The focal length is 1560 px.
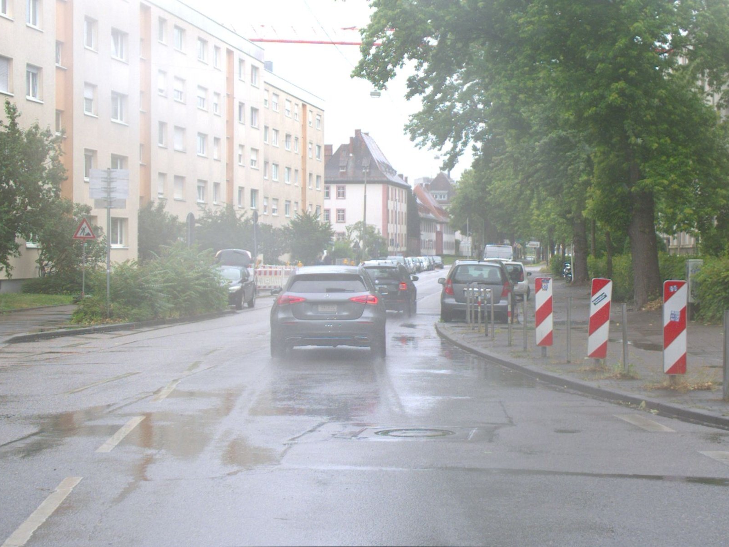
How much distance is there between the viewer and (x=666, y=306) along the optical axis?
16.8m

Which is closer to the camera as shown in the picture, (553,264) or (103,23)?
(553,264)

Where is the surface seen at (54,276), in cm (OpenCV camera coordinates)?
(-1136, 13, 5716)

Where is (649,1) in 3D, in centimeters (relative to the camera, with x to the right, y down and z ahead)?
(687, -651, 3760)

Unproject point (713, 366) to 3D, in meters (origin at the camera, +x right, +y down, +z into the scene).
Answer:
(3.73, 0.99, 16.71)

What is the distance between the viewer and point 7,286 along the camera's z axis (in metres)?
48.8

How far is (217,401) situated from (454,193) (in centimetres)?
463

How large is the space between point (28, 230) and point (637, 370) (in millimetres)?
31359

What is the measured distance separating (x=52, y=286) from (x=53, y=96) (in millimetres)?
7677

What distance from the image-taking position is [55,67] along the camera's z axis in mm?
60108

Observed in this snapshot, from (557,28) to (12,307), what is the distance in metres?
17.5

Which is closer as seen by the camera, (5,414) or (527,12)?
(5,414)

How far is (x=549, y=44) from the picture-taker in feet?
134

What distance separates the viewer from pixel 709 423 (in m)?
16.7

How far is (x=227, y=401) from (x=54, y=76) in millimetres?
39712

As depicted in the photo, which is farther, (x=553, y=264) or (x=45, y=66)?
(x=45, y=66)

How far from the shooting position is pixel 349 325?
2296 cm

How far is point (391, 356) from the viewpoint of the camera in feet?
75.7

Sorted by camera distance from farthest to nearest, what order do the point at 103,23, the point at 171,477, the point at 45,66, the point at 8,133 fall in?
1. the point at 103,23
2. the point at 45,66
3. the point at 8,133
4. the point at 171,477

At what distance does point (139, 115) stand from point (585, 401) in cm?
5326

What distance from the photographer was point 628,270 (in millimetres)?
19816

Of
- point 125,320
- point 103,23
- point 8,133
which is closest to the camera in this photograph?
point 125,320

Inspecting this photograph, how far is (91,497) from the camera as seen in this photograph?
971 centimetres
